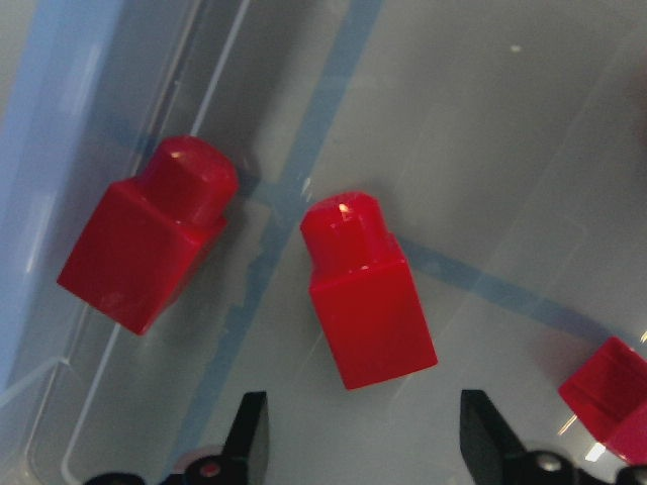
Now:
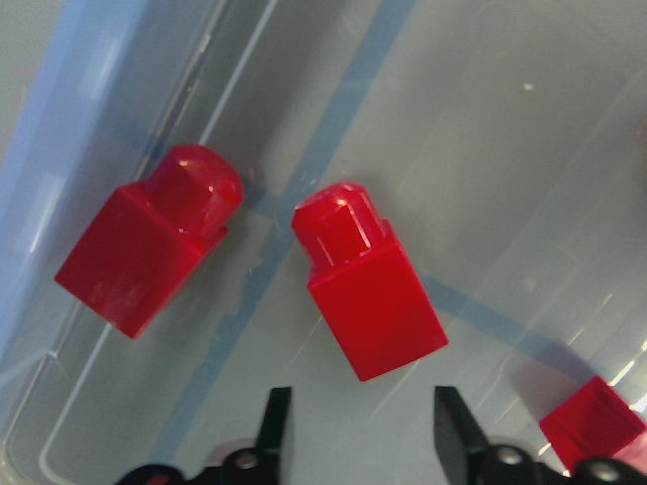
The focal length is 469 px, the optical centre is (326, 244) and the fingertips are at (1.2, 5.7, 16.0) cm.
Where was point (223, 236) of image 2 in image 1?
[222, 227]
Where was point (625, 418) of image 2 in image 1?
[643, 376]
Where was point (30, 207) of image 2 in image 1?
[27, 214]
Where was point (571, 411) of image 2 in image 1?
[590, 375]
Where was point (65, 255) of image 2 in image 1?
[65, 256]
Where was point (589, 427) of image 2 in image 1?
[609, 389]
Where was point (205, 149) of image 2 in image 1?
[197, 139]
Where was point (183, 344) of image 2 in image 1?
[192, 338]
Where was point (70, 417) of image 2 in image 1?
[88, 422]
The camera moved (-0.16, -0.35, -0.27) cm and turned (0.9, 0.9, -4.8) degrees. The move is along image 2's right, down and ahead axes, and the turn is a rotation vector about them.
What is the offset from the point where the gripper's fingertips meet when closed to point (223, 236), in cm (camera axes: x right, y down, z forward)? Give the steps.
In image 1: (222, 227)
Lens distortion: small
Corrected for the turn = (222, 227) rotated by (-0.9, -0.9, 4.8) degrees = (216, 225)
Shift in y = 225 − 236 = -11 px
Pixels from centre = 225 − 244 = -19 px
Depth = (focal length × move down − pixels from centre × move ahead) ÷ shift = (469 × (-0.35) − (-19) × (-0.27)) ÷ (-11) = (-164.15 − 5.13) ÷ (-11) = -169.28 ÷ (-11) = 15.4 cm
Right of the camera = (x − centre x) × depth ÷ focal length = (223 − 326) × 15.4 ÷ 469 = -3.4 cm
Down from the camera = (y − centre y) × depth ÷ focal length = (236 − 244) × 15.4 ÷ 469 = -0.3 cm
From the fingertips = (right, down, depth) − fingertips = (-3.4, -0.3, 15.4) − (1.2, 5.7, 16.0) = (-4.6, -6.0, -0.6) cm
Would the fingertips close on that exact spot? no
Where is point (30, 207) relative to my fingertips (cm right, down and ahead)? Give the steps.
In image 1: (27, 214)
Lens distortion: small
Corrected for the turn = (27, 214) rotated by (-0.9, -0.9, 4.8) degrees = (20, 196)
Shift in y = 196 − 207 = -11 px
Pixels from centre = 196 − 244 = -48 px
Depth = (focal length × move down − pixels from centre × move ahead) ÷ shift = (469 × (-0.35) − (-48) × (-0.27)) ÷ (-11) = (-164.15 − 12.96) ÷ (-11) = -177.11 ÷ (-11) = 16.1 cm
Right of the camera = (x − centre x) × depth ÷ focal length = (30 − 326) × 16.1 ÷ 469 = -10.2 cm
Down from the camera = (y − centre y) × depth ÷ focal length = (207 − 244) × 16.1 ÷ 469 = -1.3 cm
From the fingertips = (right, down, depth) − fingertips = (-10.2, -1.3, 16.1) − (1.2, 5.7, 16.0) = (-11.4, -7.0, 0.1) cm
Would the fingertips close on that exact spot? no
